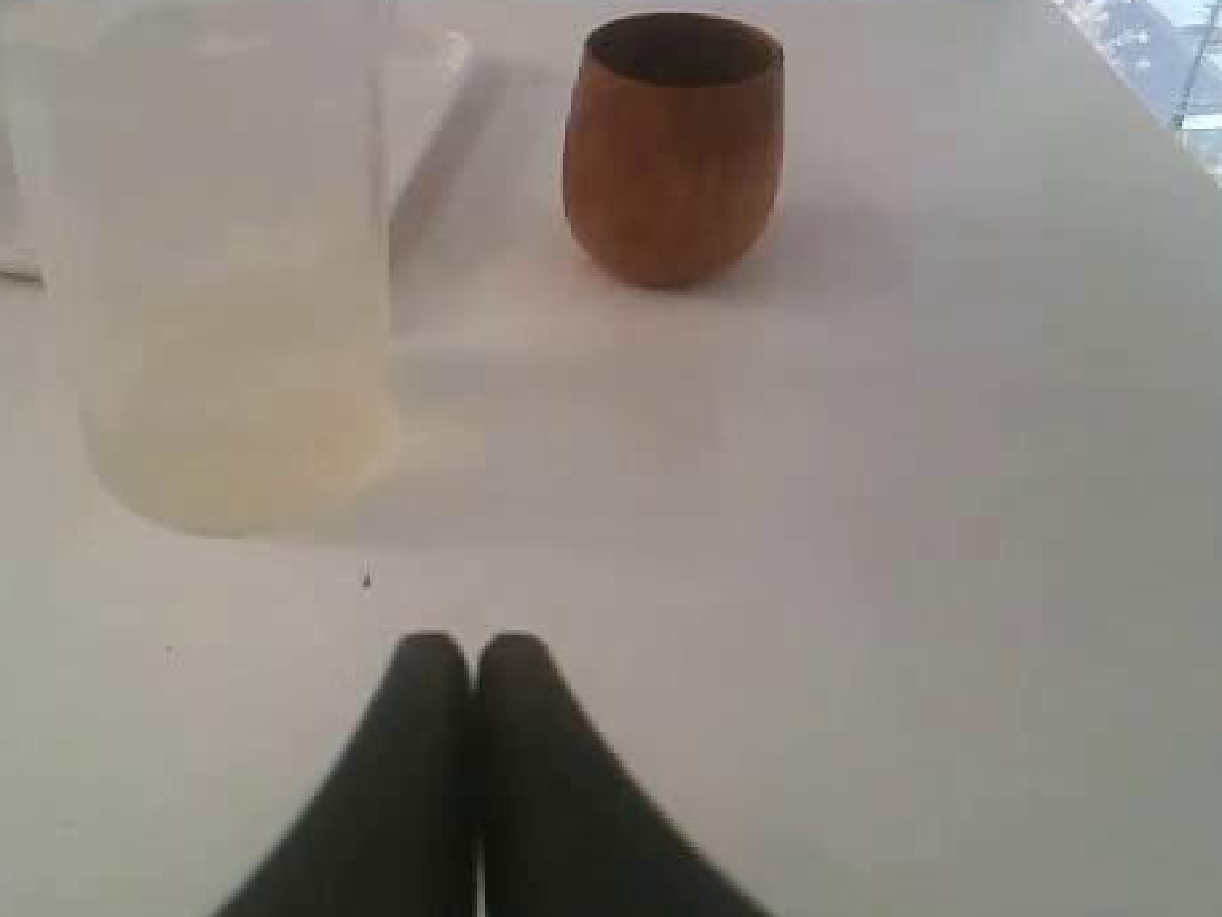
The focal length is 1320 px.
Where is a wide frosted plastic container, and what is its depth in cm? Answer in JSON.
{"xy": [183, 73], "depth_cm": 28.1}
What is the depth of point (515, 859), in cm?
8.6
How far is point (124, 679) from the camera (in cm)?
32.8
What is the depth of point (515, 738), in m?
0.096
